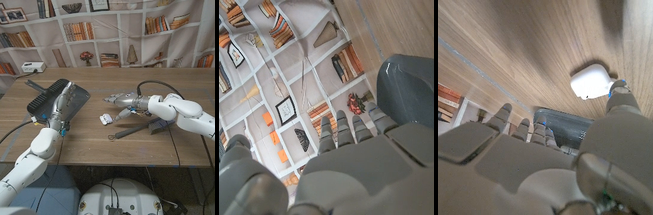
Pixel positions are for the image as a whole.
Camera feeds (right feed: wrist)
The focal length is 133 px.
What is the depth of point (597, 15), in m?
0.128
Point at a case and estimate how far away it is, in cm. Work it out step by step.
Pixel: (591, 83)
Opposite edges: (574, 93), (608, 74)
Span in pixels = √((608 - 574)² + (93 - 74)²) = 39 px
True span ≈ 5.3 cm
Distance = focal length × true span / span in pixels = 133 × 5.3 / 39 = 18.1 cm
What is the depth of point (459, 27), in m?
0.190
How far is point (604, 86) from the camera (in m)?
0.185
